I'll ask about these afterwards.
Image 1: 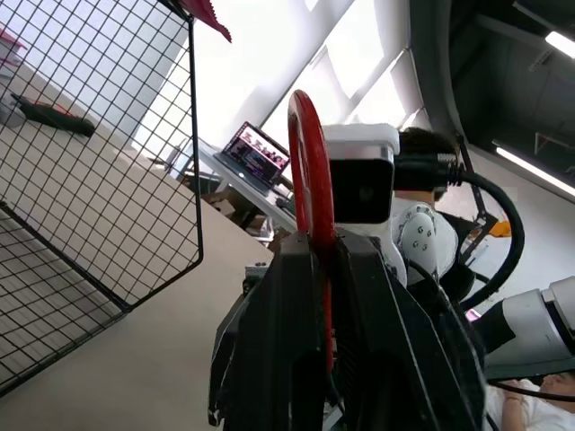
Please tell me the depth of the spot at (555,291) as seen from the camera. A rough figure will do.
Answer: 29 centimeters, roughly.
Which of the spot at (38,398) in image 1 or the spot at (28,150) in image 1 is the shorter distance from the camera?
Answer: The closer one is the spot at (38,398) in image 1.
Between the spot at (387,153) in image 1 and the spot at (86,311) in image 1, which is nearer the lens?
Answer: the spot at (387,153) in image 1
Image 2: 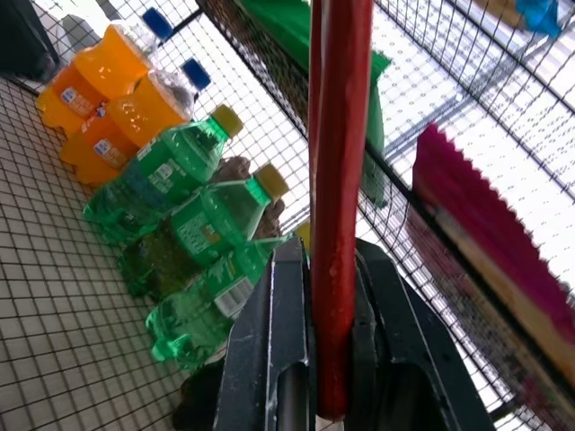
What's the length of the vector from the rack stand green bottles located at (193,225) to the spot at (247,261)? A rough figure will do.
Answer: Estimated: 6 centimeters.
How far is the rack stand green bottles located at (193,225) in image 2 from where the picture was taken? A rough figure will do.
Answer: Looks like 29 centimeters.
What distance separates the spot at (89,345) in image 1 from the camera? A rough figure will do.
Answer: Depth: 21 centimeters.
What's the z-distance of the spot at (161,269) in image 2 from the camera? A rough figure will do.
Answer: Estimated at 31 centimeters.
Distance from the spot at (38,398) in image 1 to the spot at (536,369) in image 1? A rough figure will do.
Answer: Estimated: 34 centimeters.
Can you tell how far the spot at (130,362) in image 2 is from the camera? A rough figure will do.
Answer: Its depth is about 26 centimeters.
